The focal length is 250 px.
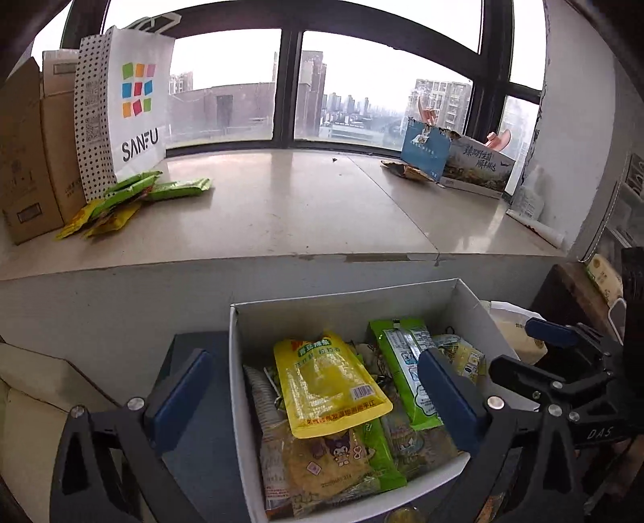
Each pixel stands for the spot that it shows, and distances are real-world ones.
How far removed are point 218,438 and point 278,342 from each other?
0.457ft

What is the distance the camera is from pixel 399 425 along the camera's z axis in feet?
0.71

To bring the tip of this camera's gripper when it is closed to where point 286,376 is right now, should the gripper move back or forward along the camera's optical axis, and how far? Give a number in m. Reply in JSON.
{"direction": "forward", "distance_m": 0.084}

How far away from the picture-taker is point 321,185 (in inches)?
17.76

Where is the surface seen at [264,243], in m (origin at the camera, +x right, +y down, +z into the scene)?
(-0.063, -0.042, 0.288)

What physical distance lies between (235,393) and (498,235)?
1.742 ft

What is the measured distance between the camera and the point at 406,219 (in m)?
0.38

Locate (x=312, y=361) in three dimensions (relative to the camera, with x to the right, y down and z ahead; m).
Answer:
(-0.005, 0.078, 0.226)

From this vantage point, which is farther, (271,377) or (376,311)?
(376,311)

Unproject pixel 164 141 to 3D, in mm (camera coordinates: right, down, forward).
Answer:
(-466, -418, 562)

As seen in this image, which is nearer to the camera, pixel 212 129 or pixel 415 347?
pixel 415 347

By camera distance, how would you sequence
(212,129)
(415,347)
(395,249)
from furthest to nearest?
(212,129) > (395,249) > (415,347)

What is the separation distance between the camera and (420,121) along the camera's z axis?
59.4cm

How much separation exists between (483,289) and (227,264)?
0.44 m

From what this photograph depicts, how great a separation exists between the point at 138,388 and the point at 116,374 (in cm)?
7.0

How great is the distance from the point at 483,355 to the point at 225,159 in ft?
2.18

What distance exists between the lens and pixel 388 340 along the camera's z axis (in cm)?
26.1

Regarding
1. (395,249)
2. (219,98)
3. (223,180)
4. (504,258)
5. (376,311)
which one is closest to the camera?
(376,311)

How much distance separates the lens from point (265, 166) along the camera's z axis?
0.51 meters

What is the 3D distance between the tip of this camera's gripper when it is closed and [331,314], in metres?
0.13

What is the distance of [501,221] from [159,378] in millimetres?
837

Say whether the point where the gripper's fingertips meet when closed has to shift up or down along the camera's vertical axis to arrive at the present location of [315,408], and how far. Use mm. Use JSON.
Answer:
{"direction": "down", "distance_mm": 76}

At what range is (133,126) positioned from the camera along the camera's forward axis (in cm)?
37.2

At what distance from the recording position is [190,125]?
585 millimetres

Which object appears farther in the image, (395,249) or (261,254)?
(395,249)

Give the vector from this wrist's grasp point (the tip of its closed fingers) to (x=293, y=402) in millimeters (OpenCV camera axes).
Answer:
(-21, 73, 65)

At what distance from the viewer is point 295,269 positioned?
28.7 centimetres
